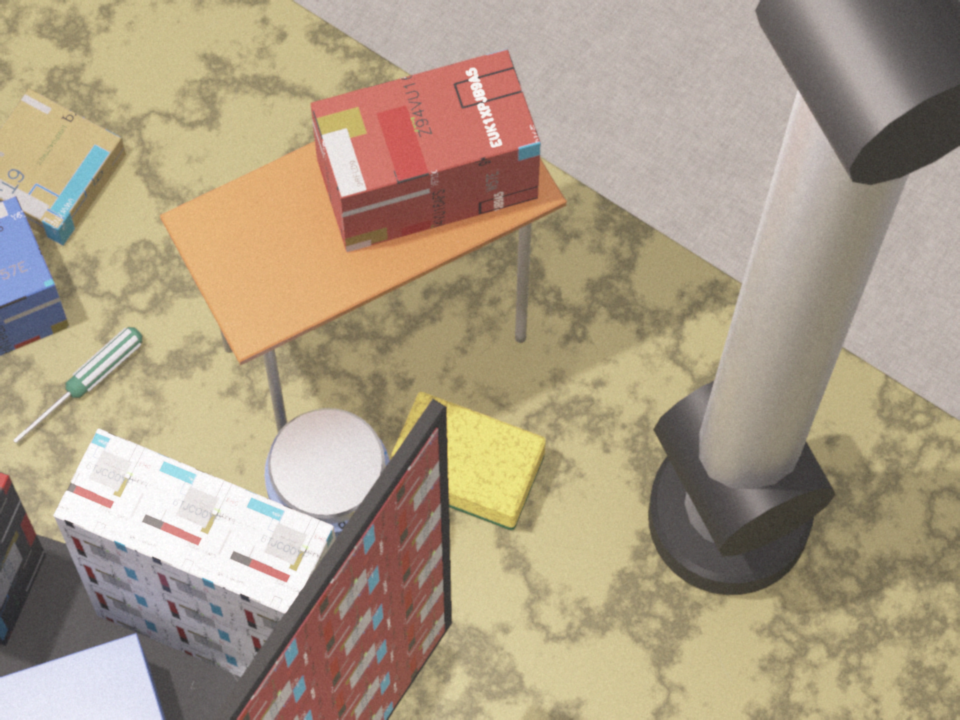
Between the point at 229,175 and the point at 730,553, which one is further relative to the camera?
the point at 229,175

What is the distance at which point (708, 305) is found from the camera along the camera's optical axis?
1.913 metres

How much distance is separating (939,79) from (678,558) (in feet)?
2.138

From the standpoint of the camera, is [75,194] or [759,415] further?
[75,194]

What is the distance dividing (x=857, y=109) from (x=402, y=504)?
11.84 inches

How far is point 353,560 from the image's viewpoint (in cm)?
133.2

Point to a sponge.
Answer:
(485, 462)

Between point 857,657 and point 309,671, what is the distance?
55.3cm

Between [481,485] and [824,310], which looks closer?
[824,310]

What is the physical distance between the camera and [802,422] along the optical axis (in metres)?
1.618

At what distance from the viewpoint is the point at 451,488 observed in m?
1.830

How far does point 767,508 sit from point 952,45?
528 mm

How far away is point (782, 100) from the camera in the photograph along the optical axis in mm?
2989

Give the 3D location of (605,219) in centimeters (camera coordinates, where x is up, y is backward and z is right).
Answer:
(9.6, -193.5, 8.5)

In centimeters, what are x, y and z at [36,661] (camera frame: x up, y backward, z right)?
(-19.3, -182.1, -28.4)

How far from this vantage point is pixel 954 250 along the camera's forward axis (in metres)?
2.927

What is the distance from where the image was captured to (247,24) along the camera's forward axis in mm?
1989

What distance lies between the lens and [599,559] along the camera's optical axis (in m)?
1.847
